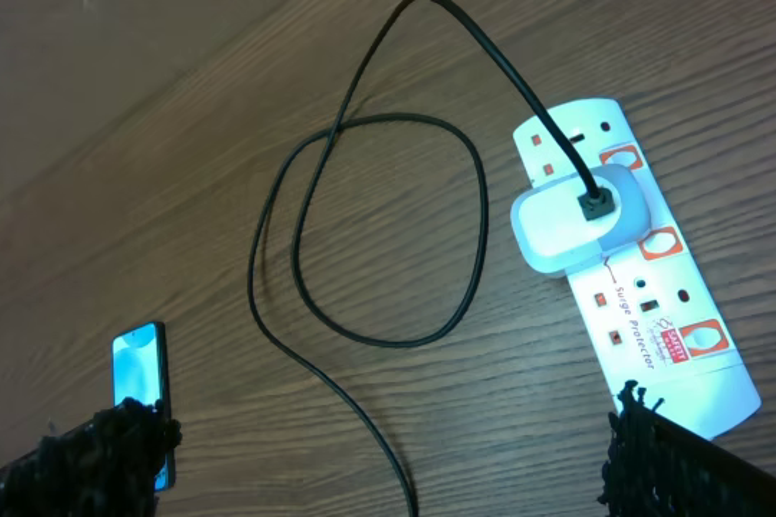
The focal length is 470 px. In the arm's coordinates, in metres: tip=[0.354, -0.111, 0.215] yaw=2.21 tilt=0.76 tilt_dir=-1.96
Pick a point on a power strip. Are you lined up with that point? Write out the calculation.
Power strip: pixel (664, 345)
Going straight down, the gripper lands at: (551, 377)
Gap right in the image ≈ 0.063 m
Gap up in the image ≈ 0.019 m
Image right, in the arm's axes = (cos(yaw), sin(yaw)) = (cos(2.21), sin(2.21)) = (-0.597, 0.803)
Image up, in the arm's axes = (-sin(yaw), cos(yaw)) = (-0.803, -0.597)
Move = gap right * image right + gap up * image up = 0.063 * (-0.597, 0.803) + 0.019 * (-0.803, -0.597) = (-0.053, 0.039) m
New position = tip + move = (0.354, -0.111) + (-0.053, 0.039) = (0.301, -0.072) m
Length of the move = sqrt((-0.053)^2 + 0.039^2) = 0.066 m
Lined up (within 0.02 m)? 0.066 >= 0.02, so no
